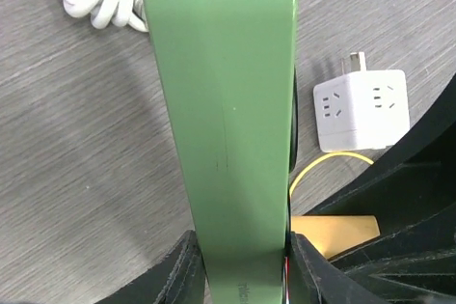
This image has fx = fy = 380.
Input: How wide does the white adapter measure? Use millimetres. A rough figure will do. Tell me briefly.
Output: The white adapter is roughly 73 mm across.
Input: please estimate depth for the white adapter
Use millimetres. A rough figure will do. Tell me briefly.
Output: Relative to the camera, the white adapter sits at a depth of 279 mm.
